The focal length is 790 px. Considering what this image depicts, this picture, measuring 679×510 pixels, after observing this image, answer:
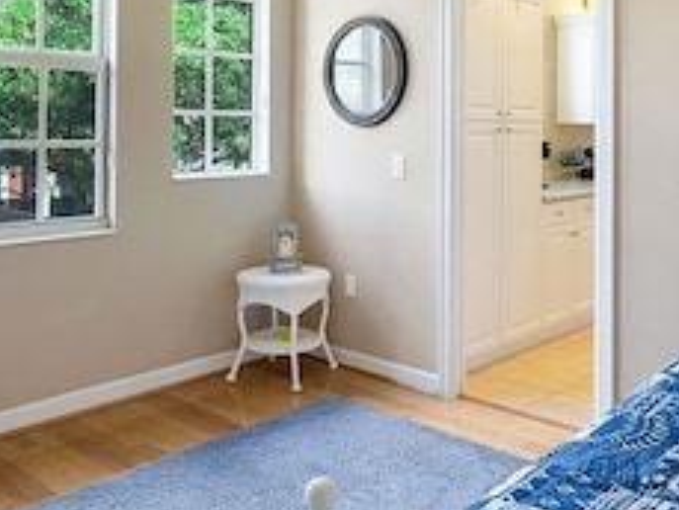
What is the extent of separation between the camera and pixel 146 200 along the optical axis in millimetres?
3741

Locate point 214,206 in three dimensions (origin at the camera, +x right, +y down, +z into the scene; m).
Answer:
(-0.61, -0.27, 4.01)

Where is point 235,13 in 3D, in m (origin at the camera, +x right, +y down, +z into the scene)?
(-0.54, -1.28, 4.05)

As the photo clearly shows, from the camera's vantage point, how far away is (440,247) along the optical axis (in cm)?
374

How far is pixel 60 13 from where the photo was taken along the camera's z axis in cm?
343

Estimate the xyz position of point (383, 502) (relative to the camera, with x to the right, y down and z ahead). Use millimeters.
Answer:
(162, 797, 2807)

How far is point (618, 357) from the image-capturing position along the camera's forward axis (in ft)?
10.1

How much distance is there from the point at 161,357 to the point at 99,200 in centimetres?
80

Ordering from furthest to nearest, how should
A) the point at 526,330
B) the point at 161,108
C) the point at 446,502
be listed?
the point at 526,330, the point at 161,108, the point at 446,502

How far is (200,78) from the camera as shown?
394 cm

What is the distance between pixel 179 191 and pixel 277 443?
1293 millimetres

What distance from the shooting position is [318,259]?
429 cm

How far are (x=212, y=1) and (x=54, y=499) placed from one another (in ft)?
7.70

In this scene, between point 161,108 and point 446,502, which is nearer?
point 446,502

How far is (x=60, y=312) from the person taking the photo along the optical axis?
139 inches

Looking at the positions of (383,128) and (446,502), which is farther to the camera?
(383,128)

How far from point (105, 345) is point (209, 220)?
2.43 ft

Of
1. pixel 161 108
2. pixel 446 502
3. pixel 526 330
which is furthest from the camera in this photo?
pixel 526 330

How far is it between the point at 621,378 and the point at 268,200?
202 centimetres

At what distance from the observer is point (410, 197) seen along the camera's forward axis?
382cm

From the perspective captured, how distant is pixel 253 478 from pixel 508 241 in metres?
1.91

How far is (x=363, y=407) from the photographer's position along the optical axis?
144 inches
